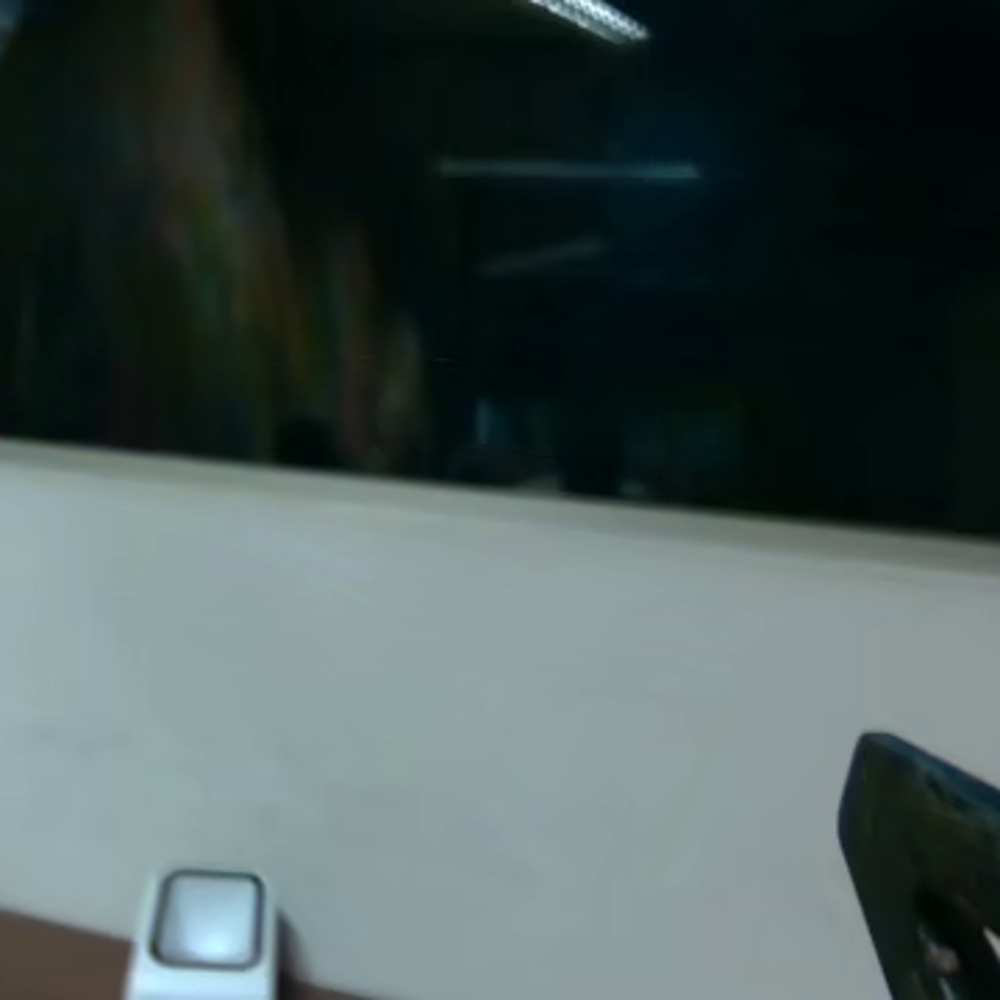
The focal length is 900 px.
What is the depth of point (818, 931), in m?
0.59
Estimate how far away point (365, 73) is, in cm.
67.6
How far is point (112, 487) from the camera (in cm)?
70.3
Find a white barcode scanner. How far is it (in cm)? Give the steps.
Pixel: (206, 931)
Edge pixels: (137, 934), (276, 934)
Span in pixels = 276 - 137 = 139 px
Real span ≈ 8.9 cm
Distance = focal length × real span / span in pixels = 900 × 8.9 / 139 = 57.6 cm
